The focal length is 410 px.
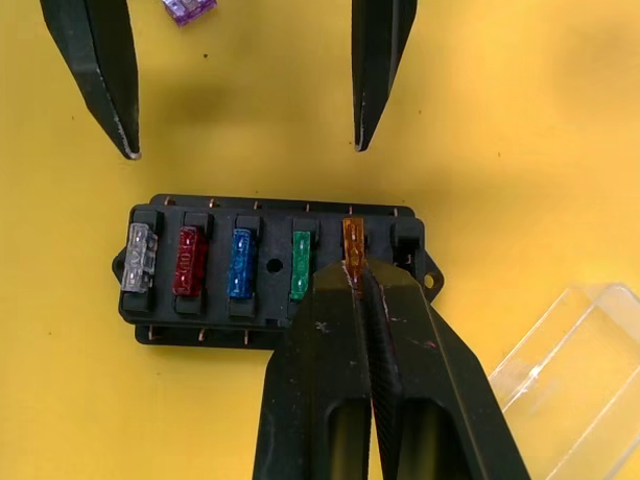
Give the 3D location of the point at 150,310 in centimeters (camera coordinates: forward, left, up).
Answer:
(11.4, 4.7, -2.0)

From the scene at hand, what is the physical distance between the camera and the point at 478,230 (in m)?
0.147

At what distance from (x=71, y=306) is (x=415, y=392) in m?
0.120

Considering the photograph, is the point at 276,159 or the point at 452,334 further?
the point at 276,159

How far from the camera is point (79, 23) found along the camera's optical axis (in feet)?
0.329

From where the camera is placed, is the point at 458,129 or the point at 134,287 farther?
the point at 458,129

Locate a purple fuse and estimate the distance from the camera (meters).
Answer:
[186,4], 0.151 meters

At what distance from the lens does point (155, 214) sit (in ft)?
0.381

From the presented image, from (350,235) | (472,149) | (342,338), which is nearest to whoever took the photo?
(342,338)

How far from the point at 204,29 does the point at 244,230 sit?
0.290 feet

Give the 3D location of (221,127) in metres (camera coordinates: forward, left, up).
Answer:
(0.146, 0.035, 0.040)

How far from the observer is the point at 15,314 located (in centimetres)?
13.0

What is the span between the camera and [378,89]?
11.4 centimetres

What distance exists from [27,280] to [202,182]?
0.065 meters

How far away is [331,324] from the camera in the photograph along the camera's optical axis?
0.222 ft

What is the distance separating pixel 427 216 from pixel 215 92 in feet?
0.292

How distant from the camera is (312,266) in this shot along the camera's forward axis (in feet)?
0.398

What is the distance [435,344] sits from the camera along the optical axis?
0.065 m
